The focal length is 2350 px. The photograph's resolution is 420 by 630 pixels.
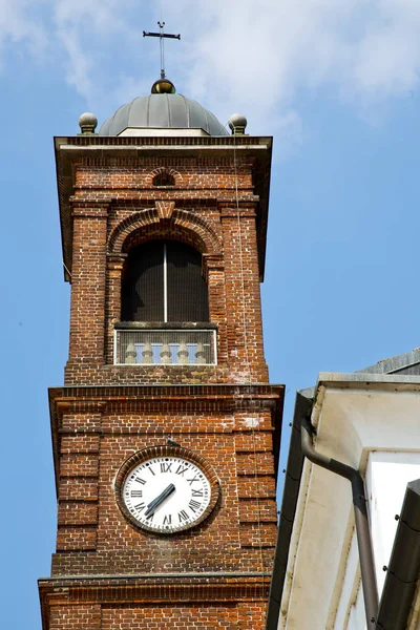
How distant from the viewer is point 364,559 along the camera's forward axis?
51.6 feet

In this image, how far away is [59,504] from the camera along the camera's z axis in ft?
111

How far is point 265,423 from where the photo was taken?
35.7 m

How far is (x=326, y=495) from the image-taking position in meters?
17.6

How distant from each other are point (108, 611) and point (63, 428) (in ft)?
14.0

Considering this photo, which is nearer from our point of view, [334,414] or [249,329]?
[334,414]

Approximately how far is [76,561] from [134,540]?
1040 millimetres

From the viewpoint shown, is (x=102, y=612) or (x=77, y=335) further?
(x=77, y=335)

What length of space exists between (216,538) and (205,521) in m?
0.38

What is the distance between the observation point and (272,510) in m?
34.2

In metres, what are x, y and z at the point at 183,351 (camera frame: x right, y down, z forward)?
(-0.43, 0.58, 37.37)

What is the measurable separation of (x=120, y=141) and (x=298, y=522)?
24.3 m

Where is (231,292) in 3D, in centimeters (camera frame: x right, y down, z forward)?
(36, -37, 3901)

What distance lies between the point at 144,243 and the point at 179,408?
19.2 feet

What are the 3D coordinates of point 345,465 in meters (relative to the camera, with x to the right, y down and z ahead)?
(0.96, 1.06, 16.57)

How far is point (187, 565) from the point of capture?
108 ft

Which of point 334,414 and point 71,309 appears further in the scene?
point 71,309

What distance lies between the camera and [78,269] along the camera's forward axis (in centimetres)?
3933

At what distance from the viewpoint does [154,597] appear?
3196 cm

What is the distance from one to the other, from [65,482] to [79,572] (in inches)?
86.8

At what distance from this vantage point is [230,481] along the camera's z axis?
34575 millimetres

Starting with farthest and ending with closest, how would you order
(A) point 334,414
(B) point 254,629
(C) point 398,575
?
1. (B) point 254,629
2. (A) point 334,414
3. (C) point 398,575

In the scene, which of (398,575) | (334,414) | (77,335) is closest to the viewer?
(398,575)
